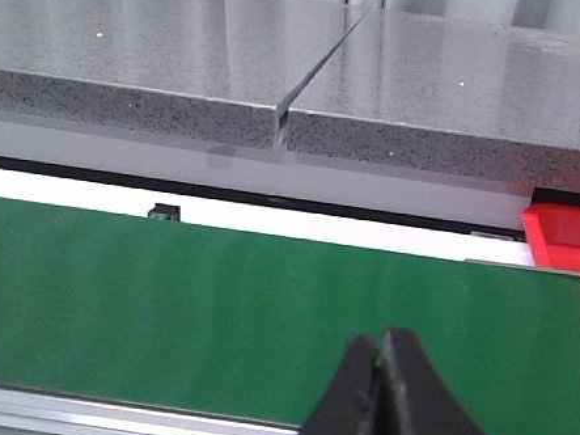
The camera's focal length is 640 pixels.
After going 3 in forward, am I still short of the green conveyor belt at (x=96, y=304)?

Yes

To grab the green conveyor belt at (x=96, y=304), do I steer left or right?

left

